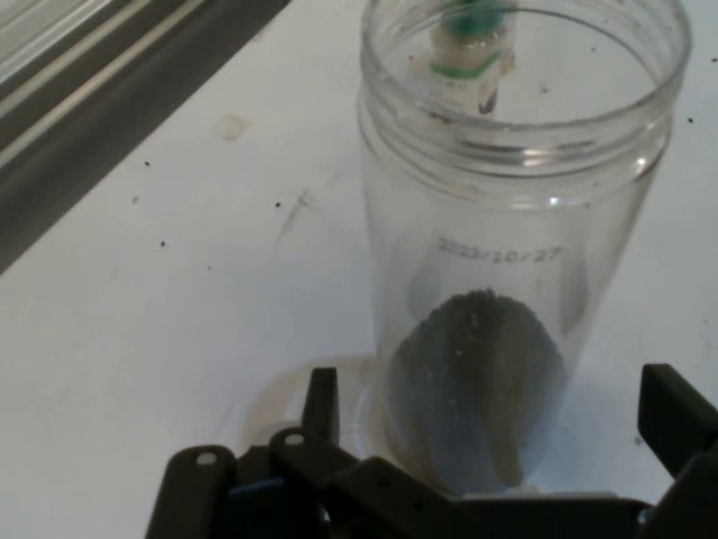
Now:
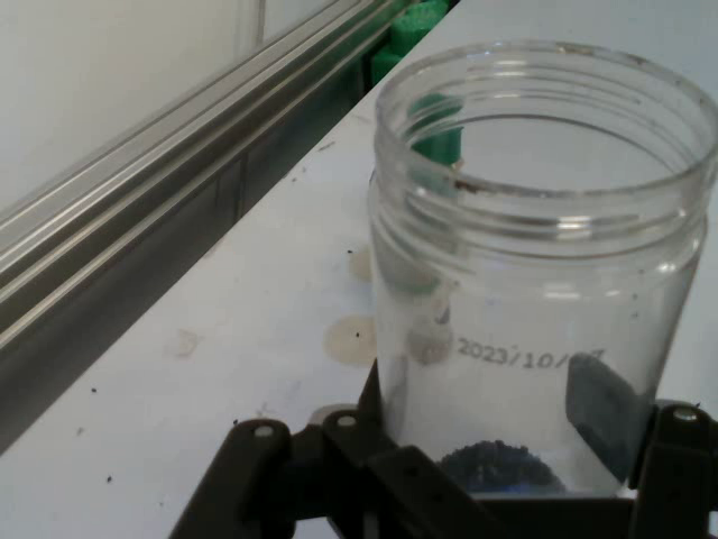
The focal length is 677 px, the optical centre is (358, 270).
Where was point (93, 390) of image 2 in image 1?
[146, 163]
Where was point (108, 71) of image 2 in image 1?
out of view
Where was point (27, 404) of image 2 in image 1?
[83, 178]
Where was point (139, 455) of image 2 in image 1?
[190, 226]
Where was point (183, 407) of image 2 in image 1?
[229, 187]
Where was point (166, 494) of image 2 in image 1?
[214, 262]
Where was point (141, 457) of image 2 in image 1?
[192, 229]
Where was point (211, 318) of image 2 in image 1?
[257, 104]
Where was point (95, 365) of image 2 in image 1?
[147, 141]
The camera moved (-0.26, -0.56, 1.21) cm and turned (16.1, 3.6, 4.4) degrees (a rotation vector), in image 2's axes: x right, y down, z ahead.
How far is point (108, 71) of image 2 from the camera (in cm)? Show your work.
Same point in image 1: out of view, so can't triangulate
Depth by eye ≈ 62.0 cm
